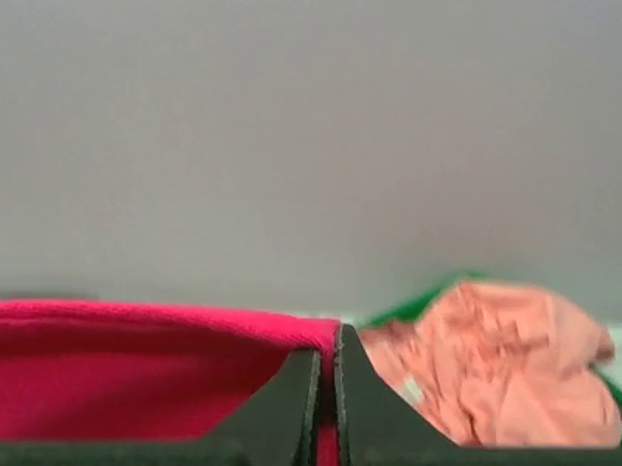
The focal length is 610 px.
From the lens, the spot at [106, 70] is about 28.4 inches away.
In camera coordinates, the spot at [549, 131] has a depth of 26.1 inches.
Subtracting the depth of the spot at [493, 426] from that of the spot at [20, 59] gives 6.8 inches.
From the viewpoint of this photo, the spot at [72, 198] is 33.3 inches away.
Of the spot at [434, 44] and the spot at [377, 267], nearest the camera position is the spot at [434, 44].
